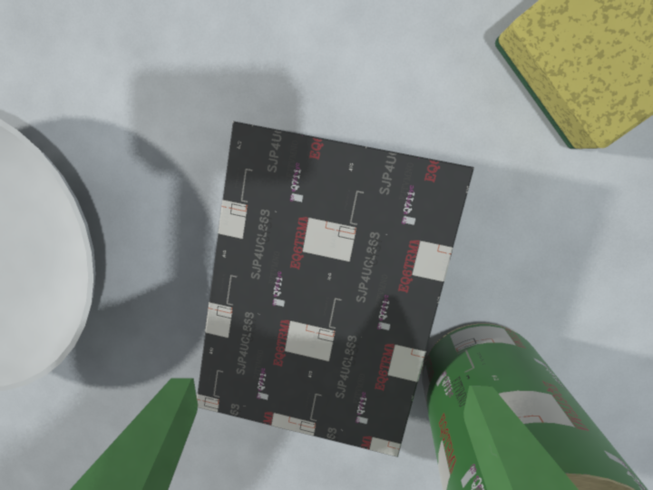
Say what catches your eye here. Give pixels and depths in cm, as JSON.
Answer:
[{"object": "can", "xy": [526, 396], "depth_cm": 16.2}, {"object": "sponge", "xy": [585, 65], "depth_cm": 17.6}, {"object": "box", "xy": [326, 284], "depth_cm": 19.7}]

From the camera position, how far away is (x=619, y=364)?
232 mm

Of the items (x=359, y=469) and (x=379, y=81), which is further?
(x=359, y=469)

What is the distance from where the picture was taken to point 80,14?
22.8 centimetres

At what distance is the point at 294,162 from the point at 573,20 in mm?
129

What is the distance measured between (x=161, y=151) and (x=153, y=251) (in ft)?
0.20

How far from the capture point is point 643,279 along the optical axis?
22.1cm

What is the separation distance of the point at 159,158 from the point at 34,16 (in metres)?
0.10

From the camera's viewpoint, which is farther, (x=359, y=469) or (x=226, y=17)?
(x=359, y=469)

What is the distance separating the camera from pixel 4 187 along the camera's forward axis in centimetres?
25.1

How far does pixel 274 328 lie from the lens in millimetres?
205

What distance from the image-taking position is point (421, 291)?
19.2 cm

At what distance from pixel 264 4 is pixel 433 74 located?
93 mm

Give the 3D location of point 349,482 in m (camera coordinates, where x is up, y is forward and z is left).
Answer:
(-0.151, 0.268, -0.015)

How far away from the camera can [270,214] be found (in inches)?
7.62

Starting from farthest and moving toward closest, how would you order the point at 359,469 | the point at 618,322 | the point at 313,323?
the point at 359,469, the point at 618,322, the point at 313,323

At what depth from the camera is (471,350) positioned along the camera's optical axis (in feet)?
0.68

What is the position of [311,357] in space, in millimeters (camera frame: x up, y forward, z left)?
(-55, 206, 7)
